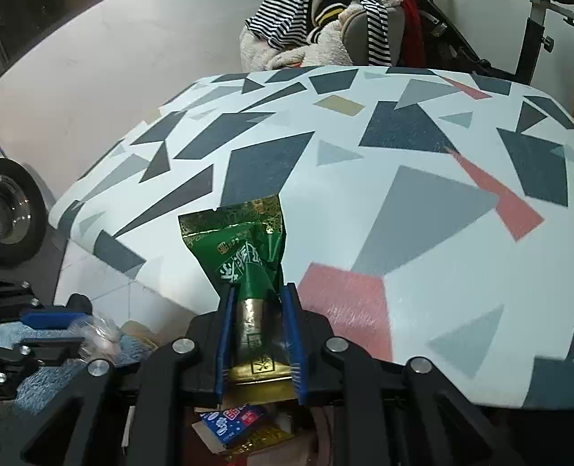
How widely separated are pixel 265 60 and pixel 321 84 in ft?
1.771

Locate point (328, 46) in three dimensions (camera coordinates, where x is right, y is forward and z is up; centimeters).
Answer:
(12.5, 62.0, 49.9)

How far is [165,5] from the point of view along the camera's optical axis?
0.765m

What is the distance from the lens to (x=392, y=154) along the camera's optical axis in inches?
10.78

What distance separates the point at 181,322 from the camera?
0.759m

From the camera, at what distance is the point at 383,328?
16.0 centimetres

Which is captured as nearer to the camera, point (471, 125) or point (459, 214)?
point (459, 214)

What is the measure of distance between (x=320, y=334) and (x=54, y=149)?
1455 millimetres

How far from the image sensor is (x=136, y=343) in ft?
0.517

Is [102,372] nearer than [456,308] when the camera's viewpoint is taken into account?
Yes

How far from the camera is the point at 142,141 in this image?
1.575 ft

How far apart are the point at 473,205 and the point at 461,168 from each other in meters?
0.055

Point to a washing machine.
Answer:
(1, 212)

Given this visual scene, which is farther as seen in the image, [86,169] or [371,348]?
[86,169]

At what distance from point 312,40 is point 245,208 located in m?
0.867

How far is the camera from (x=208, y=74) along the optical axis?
3.445ft

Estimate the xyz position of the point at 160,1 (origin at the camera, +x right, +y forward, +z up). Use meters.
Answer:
(-0.486, 0.746, 0.952)

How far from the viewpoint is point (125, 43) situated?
2.632ft
